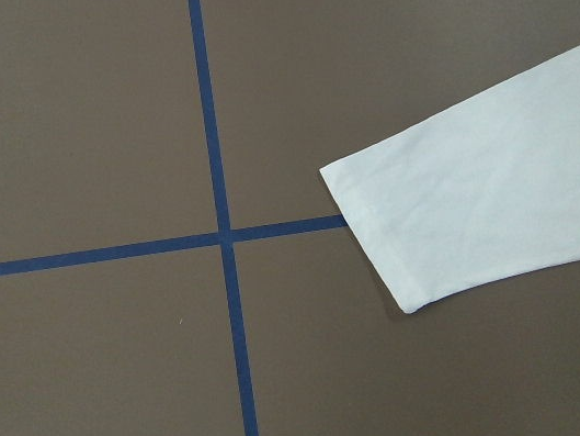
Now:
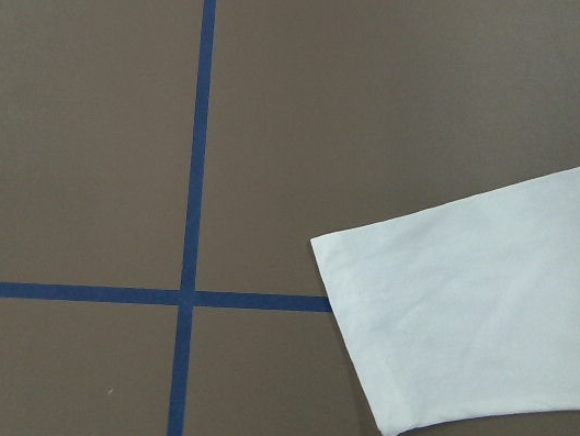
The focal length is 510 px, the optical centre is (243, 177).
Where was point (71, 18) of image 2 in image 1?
[69, 9]
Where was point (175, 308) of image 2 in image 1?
[218, 246]
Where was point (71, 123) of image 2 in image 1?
[93, 106]
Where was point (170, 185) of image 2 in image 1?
[191, 145]
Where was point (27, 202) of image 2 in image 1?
[73, 182]
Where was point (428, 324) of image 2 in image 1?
[428, 220]
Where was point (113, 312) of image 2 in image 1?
[167, 259]
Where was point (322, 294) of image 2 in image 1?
[337, 213]
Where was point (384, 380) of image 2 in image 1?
[399, 271]
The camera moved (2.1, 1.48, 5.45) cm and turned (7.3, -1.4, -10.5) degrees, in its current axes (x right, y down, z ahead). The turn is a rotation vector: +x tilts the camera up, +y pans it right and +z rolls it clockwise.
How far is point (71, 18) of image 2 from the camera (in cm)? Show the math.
In image 1: (69, 9)
Lens distortion: small
Corrected for the turn = (69, 9) rotated by (-7.3, 1.4, 10.5) degrees = (115, 53)
Disparity in x = 115 - 71 = 44 px
Pixels from centre = 115 - 243 = -128 px
Depth = (focal length * move right - pixels from centre * move ahead) / disparity = (510 * 2.1 - (-128) * 5.45) / 44 = (1071 - (-697.6)) / 44 = 1768.6 / 44 = 40.2 cm
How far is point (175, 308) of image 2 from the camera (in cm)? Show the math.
In image 1: (218, 246)
Lens distortion: small
Corrected for the turn = (218, 246) rotated by (-7.3, 1.4, 10.5) degrees = (211, 308)
Disparity in x = 211 - 175 = 36 px
Pixels from centre = 211 - 243 = -32 px
Depth = (focal length * move right - pixels from centre * move ahead) / disparity = (510 * 2.1 - (-32) * 5.45) / 36 = (1071 - (-174.4)) / 36 = 1245.4 / 36 = 34.6 cm
